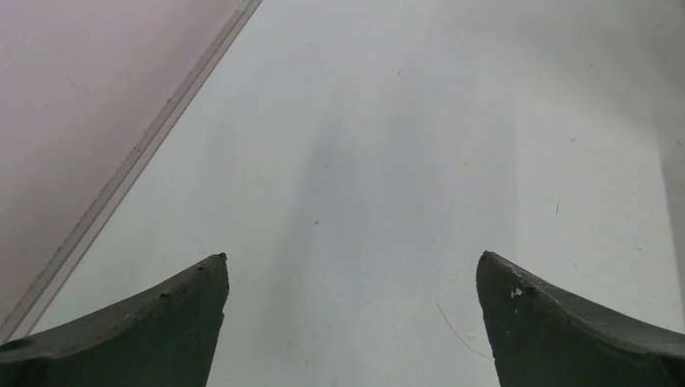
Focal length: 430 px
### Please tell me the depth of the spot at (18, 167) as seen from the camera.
30.3 cm

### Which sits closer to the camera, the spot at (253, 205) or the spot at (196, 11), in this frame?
the spot at (253, 205)

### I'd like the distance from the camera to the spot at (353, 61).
38.4 cm

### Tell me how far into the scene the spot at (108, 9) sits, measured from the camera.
35.0 cm

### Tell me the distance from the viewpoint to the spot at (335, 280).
26.0 cm

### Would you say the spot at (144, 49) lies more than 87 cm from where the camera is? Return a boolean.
false

